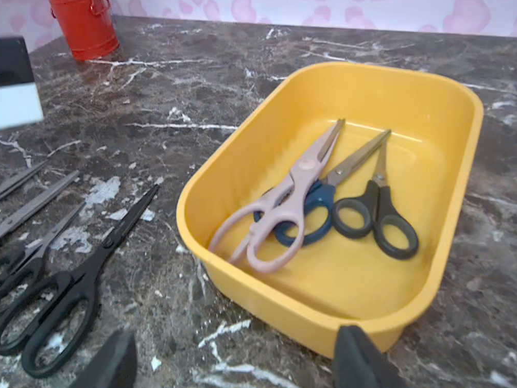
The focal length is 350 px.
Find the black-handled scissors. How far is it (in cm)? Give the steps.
Pixel: (375, 208)
Opposite edges: (332, 224), (392, 203)
Size in pixels = √((392 − 332)² + (224 − 203)²) = 64 px
Real size ≈ 5.2 cm
Depth = focal length × real size / size in pixels = 350 × 5.2 / 64 = 28.4 cm
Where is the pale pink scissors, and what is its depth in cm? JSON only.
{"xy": [279, 204], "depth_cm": 29.1}
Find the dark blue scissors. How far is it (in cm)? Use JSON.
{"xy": [320, 197], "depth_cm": 29.6}
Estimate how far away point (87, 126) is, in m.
0.469
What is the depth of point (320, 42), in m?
0.548
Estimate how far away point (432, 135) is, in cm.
32.3
